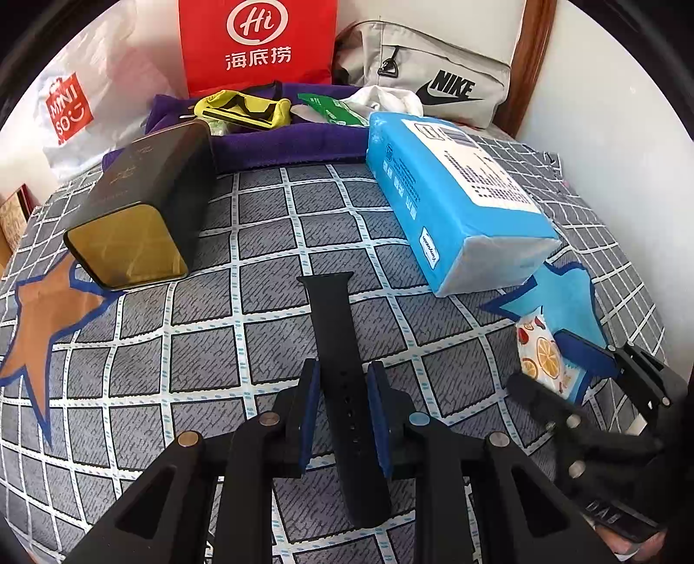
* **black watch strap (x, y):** (x=342, y=369)
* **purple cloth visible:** true
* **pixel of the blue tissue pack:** (x=451, y=203)
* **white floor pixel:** white floor not found
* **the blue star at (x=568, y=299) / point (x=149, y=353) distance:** 30.1 cm
